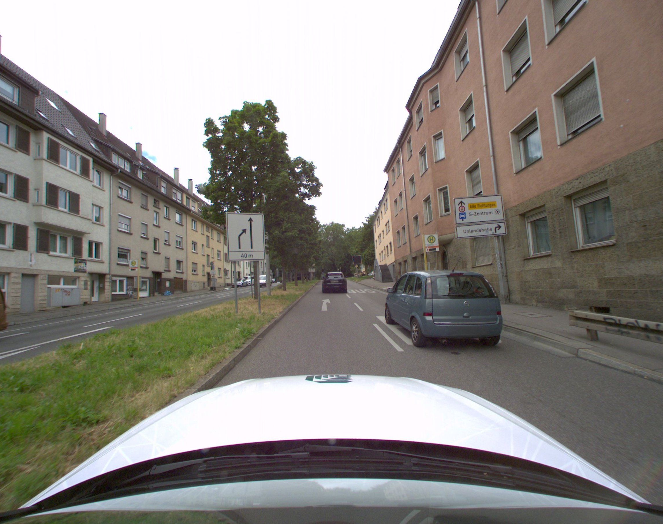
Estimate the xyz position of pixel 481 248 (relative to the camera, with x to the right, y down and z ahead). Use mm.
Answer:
(6774, -610, 12883)

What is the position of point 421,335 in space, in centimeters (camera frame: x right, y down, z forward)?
(172, 140, 541)

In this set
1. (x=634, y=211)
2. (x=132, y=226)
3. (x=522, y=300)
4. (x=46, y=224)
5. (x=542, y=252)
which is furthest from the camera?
(x=132, y=226)

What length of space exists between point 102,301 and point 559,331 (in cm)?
2805

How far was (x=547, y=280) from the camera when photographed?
349 inches

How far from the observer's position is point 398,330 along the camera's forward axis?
7.30 meters

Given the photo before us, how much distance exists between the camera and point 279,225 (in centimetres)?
1504

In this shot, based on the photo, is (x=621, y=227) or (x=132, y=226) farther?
(x=132, y=226)

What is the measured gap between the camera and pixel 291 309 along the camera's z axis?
11634 mm

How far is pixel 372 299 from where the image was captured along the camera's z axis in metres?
16.0

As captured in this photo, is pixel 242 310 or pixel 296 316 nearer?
pixel 296 316

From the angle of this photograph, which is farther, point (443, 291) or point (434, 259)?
point (434, 259)

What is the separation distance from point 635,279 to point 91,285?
2892cm

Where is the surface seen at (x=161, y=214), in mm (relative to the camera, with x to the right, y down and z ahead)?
(-19011, -5183, 30907)

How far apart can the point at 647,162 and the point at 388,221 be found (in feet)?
97.7

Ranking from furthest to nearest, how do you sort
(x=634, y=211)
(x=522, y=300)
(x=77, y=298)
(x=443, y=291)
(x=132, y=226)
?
(x=132, y=226) > (x=77, y=298) > (x=522, y=300) > (x=634, y=211) > (x=443, y=291)

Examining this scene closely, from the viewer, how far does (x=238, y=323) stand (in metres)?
7.31

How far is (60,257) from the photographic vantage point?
60.7 feet

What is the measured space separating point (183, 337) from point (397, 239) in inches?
930

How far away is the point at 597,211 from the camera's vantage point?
25.5 ft

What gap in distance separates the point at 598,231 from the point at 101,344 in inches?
472

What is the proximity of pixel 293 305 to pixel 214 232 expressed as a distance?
124 ft

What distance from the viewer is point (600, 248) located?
715cm
